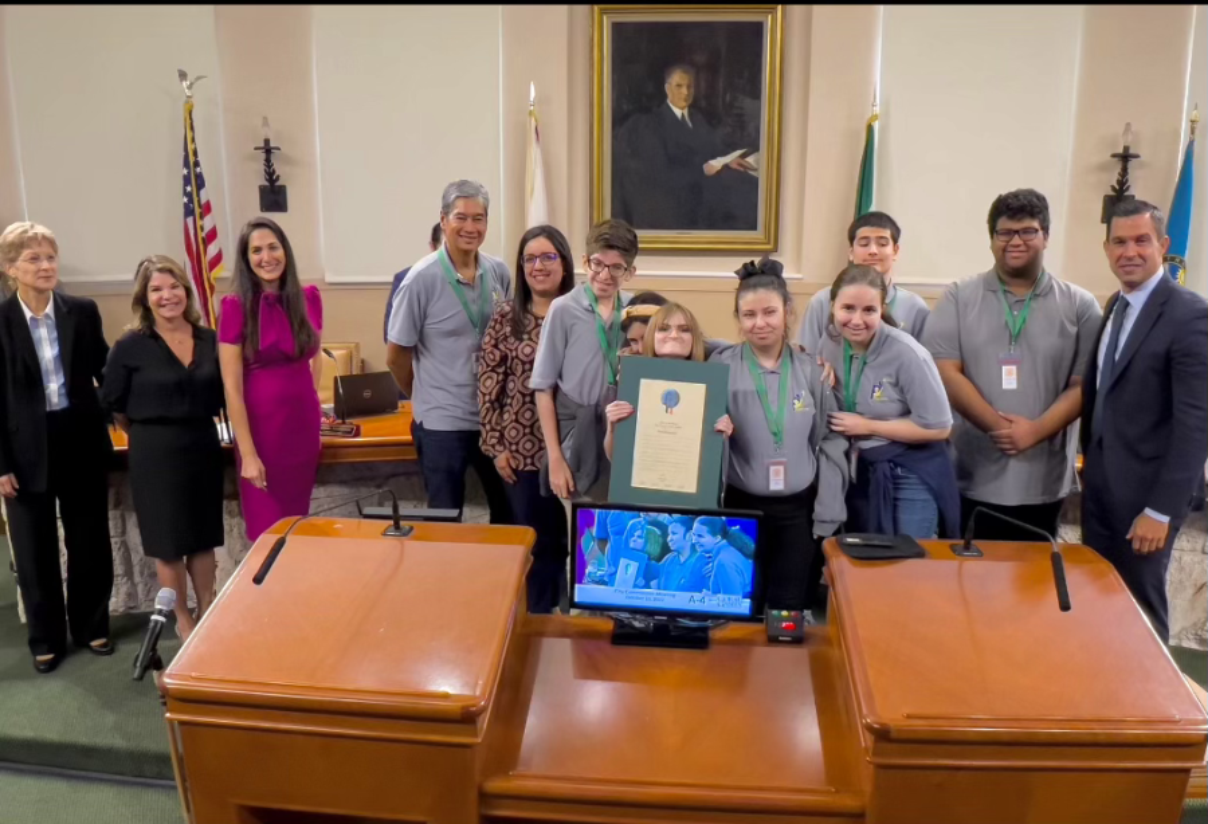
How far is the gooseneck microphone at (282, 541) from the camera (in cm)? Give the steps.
Edge pixels: (252, 579), (410, 526)
Real size across the line of sight ≈ 31.6 cm
Apparent size = √((410 - 252)² + (579 - 526)²) = 167 px
Focal length ≈ 920 px
Depth = focal length × real size / apparent size = 920 × 31.6 / 167 = 174.1 cm
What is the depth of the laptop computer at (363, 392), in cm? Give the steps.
Edge pixels: (333, 401), (401, 393)
Real size across the line of sight ≈ 29.6 cm
Apparent size = √((401 - 333)² + (401 - 393)²) = 68 px
Depth = focal length × real size / apparent size = 920 × 29.6 / 68 = 400.5 cm
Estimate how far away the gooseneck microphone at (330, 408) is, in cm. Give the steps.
Edge pixels: (330, 348), (330, 420)
Real size across the line of sight ≈ 30.8 cm
Apparent size = 420 - 348 = 72 px
Depth = focal length × real size / apparent size = 920 × 30.8 / 72 = 393.6 cm
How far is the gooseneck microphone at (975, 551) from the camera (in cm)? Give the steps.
Edge pixels: (950, 545), (1071, 609)
Real size across the line of sight ≈ 23.7 cm
Apparent size = √((1071 - 950)² + (609 - 545)²) = 137 px
Depth = focal length × real size / apparent size = 920 × 23.7 / 137 = 159.2 cm
